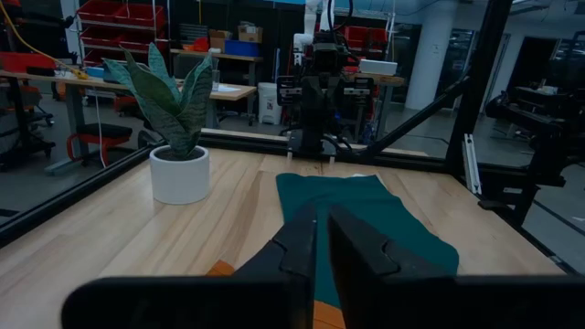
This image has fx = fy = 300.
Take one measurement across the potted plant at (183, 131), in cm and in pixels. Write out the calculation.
True size ≈ 25.5 cm
Edge pixels: (151, 43), (207, 194)
Apparent size = √((207 − 151)² + (194 − 43)²) = 161 px
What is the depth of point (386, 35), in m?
3.802
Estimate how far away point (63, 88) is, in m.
2.887
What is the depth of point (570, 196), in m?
3.168
